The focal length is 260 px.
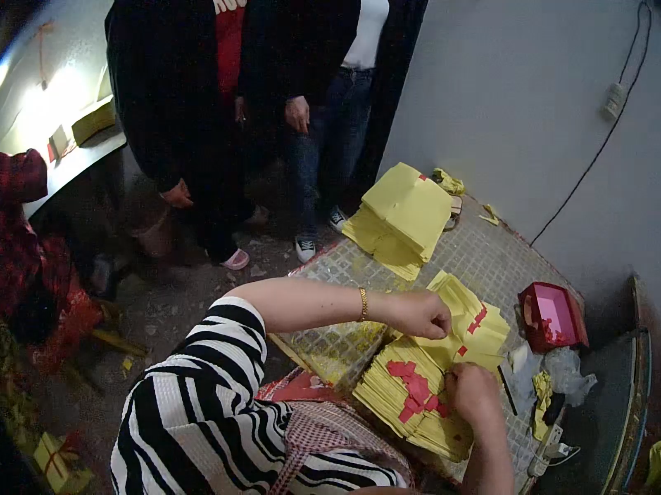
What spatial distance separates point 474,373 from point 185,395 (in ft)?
1.095

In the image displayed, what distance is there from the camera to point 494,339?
0.382 m

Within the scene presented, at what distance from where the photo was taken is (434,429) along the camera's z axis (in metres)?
0.273

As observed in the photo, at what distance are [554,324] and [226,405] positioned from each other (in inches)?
32.52

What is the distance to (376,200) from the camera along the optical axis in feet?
1.827

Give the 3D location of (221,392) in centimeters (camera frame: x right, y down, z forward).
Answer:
(-9.4, 12.0, 17.4)

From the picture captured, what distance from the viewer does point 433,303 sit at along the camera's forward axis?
31.8cm

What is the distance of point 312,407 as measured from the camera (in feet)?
1.175

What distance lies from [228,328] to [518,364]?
61.1 cm

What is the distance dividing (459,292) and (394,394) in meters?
0.248

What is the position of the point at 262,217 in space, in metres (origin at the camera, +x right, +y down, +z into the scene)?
(-0.348, -0.152, 1.261)

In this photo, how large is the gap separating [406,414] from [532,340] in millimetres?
458

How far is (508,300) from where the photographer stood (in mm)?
559

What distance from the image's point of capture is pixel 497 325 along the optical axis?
1.340ft

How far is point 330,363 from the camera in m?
0.442

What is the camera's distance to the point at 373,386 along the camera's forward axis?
1.027 feet

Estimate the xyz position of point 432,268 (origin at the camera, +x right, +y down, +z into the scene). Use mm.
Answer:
(258, 54, 607)
